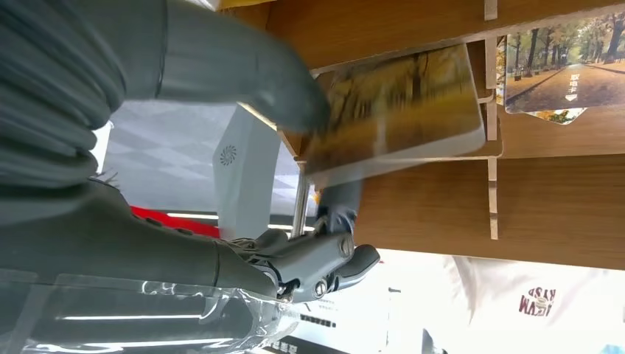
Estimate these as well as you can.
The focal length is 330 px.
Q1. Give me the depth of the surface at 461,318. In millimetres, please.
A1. 691 millimeters

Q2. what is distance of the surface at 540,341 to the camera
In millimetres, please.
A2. 658 millimeters

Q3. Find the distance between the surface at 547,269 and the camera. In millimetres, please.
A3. 661 millimeters

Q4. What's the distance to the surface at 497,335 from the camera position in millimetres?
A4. 674 millimeters

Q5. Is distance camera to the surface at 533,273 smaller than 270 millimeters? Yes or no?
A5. no

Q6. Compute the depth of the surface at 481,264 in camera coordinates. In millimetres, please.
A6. 693 millimeters

